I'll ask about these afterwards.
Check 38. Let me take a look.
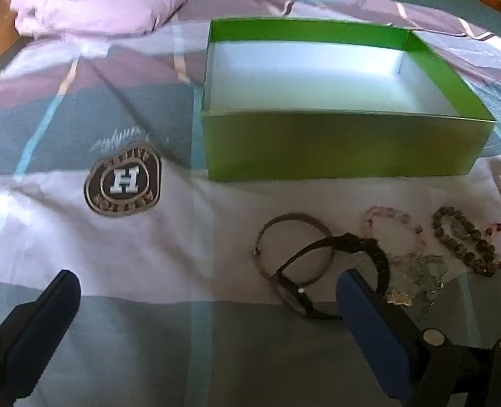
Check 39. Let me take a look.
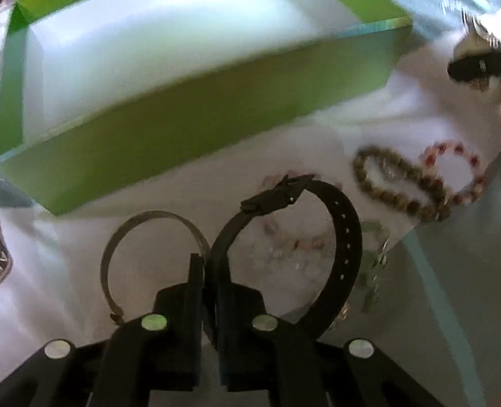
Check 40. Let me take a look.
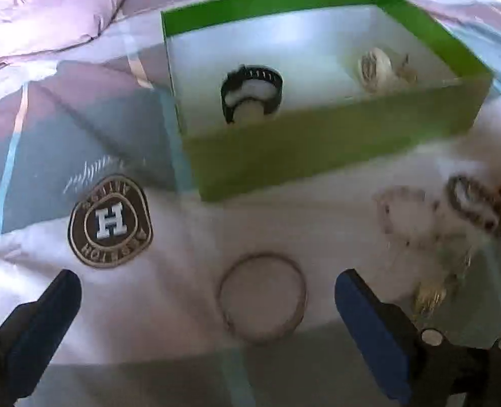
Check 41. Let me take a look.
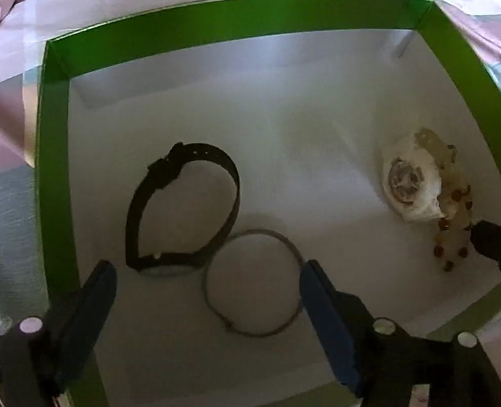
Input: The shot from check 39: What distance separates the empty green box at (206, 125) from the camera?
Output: 6.8 inches
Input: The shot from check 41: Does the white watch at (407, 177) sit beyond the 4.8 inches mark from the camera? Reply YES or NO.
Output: YES
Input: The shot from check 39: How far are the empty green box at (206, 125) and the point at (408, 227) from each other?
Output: 5.6 inches
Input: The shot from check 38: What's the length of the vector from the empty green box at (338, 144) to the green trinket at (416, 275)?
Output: 4.7 inches
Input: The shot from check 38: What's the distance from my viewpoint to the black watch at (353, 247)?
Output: 8.9 inches
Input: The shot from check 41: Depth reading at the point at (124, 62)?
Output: 6.4 inches
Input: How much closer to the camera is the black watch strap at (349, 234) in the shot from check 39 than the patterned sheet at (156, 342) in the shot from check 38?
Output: 1.9 inches
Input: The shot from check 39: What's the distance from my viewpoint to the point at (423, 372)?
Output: 5.9 inches
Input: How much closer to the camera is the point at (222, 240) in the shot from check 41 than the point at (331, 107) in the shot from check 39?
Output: 1.7 inches
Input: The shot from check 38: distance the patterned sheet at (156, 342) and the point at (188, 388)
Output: 1.5 inches
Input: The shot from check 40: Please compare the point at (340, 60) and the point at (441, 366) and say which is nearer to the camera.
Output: The point at (441, 366)
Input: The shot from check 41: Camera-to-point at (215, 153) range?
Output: 7.6 inches
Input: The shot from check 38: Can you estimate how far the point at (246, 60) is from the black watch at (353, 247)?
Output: 10.8 inches
